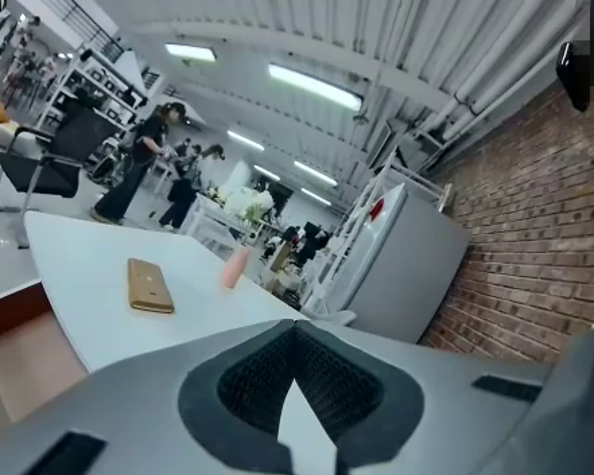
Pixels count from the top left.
The spot at (404, 123) and the spot at (344, 260): which is further from the camera? Format: JSON

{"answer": "spot at (404, 123)"}

Kindly provide the distance between the spot at (430, 175) and the spot at (404, 123). Report lengths in meters. Format: JSON

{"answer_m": 0.76}

In this picture, how far from the camera is the spot at (330, 311) in meters? Format: JSON

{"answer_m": 1.17}

Find out if the spot at (171, 47) is farther than 1.2 m from the camera
Format: JSON

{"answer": true}

Looking at this photo, is the spot at (305, 123) or the spot at (298, 203) farther from where the picture was taken? Format: JSON

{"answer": "spot at (298, 203)"}

What is the depth value of the spot at (430, 175) in meters? Format: JSON

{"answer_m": 2.34}

